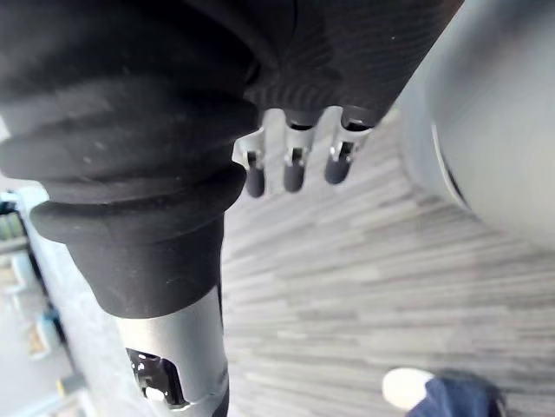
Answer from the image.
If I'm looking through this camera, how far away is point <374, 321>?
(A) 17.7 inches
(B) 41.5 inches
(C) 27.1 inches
C

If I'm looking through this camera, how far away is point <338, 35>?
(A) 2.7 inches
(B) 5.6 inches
A

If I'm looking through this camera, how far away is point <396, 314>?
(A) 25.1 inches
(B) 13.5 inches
A

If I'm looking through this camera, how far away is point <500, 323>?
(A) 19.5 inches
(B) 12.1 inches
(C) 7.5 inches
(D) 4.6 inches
A

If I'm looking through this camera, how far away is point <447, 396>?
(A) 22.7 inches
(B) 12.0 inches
A

